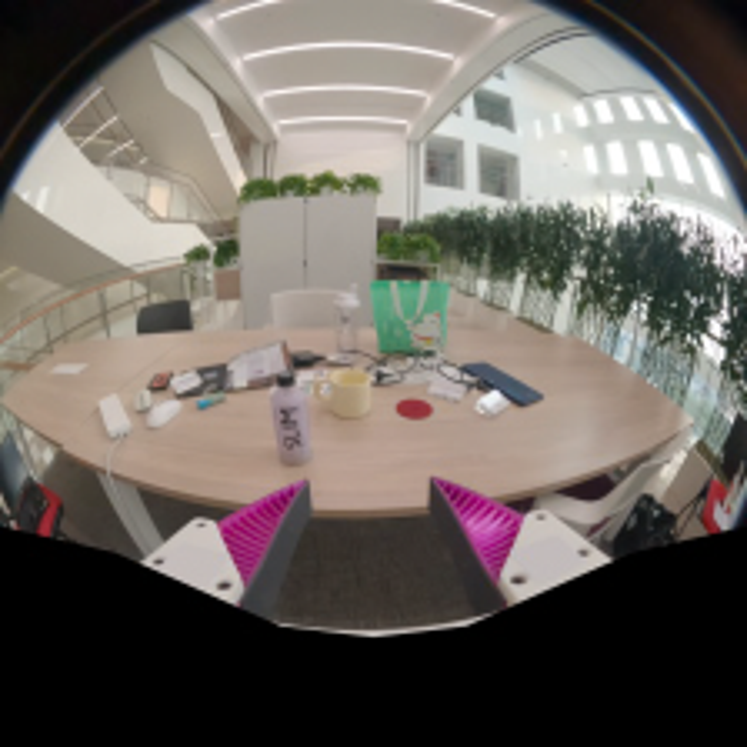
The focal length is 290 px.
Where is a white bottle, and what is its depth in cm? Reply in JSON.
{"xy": [288, 401], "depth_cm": 45.6}
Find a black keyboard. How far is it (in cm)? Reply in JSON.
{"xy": [521, 395], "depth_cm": 76.3}
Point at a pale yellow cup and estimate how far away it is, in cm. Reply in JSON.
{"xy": [345, 391], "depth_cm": 63.6}
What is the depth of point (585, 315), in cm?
242.1
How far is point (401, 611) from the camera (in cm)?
95.0
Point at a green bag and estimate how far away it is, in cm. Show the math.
Pixel: (408, 315)
Edges: (375, 316), (445, 316)
Apparent size = 445 - 375 = 70 px
True size: about 24.5 cm
Depth = focal length * true size / apparent size = 290 * 24.5 / 70 = 101.5 cm
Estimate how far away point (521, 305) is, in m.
3.284
